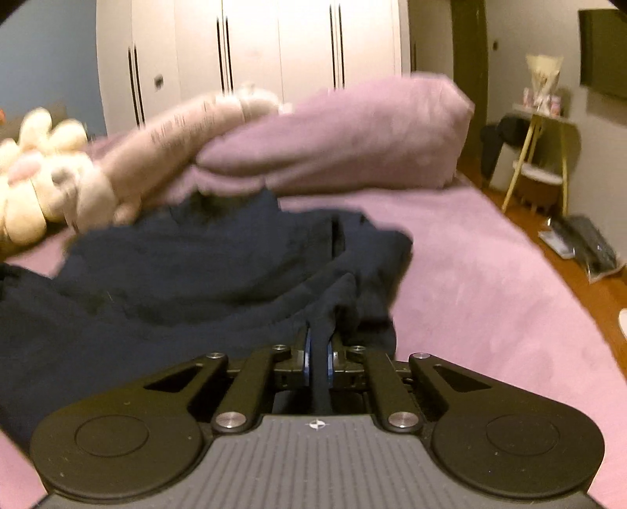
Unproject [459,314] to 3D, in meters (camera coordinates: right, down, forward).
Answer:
(0.143, 0.049, 0.270)

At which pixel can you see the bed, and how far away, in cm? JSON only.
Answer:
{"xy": [490, 294], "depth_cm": 28.8}

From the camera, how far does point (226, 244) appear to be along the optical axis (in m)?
0.330

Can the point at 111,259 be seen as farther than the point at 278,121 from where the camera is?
No

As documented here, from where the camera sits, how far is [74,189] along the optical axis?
0.484m

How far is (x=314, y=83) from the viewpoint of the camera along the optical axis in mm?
1744

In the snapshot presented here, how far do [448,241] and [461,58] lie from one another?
3326 millimetres

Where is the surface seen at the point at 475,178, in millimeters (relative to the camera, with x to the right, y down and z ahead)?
(1285, -714, 2066)

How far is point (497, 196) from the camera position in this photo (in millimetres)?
1761

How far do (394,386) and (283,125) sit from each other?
1.945 feet

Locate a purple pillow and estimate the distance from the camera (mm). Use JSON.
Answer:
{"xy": [353, 137], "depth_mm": 505}

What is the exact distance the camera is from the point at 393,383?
72mm

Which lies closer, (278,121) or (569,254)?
(278,121)

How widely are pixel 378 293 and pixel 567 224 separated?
68.53 inches

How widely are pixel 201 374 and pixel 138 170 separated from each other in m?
0.648

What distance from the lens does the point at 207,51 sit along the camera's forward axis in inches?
62.57

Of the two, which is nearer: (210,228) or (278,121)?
(210,228)

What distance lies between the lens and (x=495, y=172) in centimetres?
179.4

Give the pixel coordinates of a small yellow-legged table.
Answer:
[541, 117]

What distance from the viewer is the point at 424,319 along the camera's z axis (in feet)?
0.894
